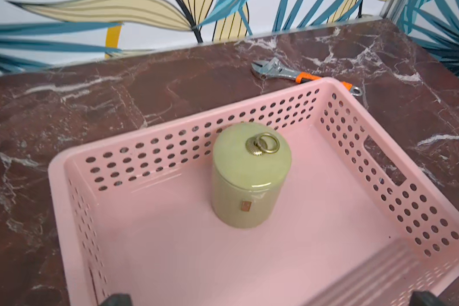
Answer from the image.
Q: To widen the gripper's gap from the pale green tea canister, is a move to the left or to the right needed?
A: right
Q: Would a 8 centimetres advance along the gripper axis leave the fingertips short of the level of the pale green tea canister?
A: yep
